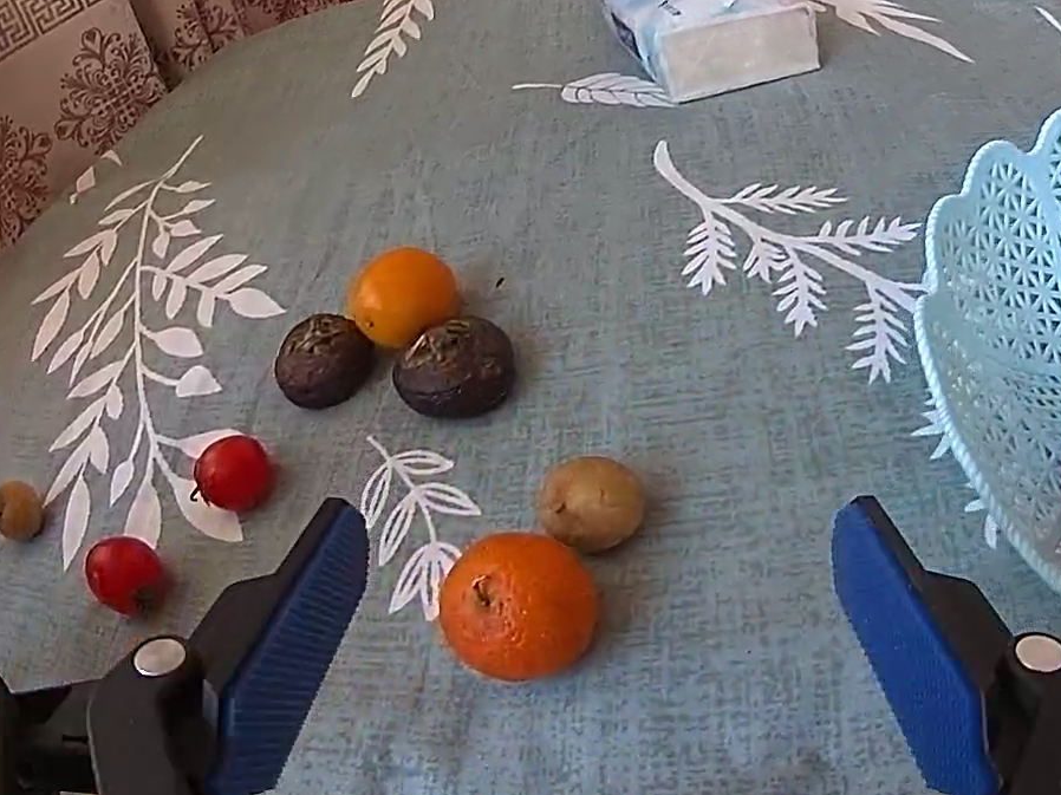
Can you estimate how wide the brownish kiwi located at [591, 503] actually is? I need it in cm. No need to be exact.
3 cm
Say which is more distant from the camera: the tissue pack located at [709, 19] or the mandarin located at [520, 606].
the tissue pack
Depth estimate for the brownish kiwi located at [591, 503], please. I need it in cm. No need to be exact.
18 cm
